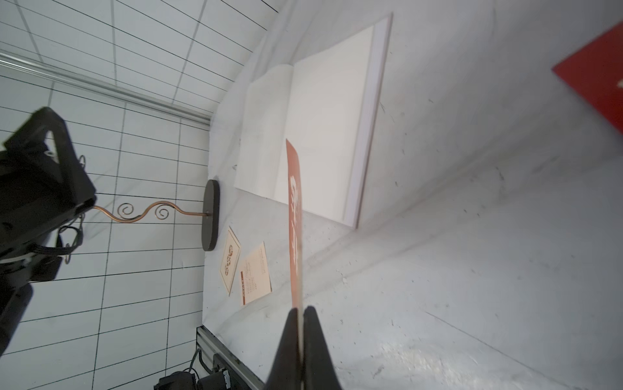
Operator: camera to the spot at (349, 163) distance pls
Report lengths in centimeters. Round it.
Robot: 28 cm
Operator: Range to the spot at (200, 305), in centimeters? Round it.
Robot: 76 cm
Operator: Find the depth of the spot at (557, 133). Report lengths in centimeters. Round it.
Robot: 14 cm
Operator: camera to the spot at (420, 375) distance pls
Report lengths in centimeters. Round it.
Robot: 20 cm
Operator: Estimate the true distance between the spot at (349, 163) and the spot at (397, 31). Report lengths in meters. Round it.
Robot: 0.15 m
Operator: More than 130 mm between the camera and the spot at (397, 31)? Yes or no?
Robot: yes
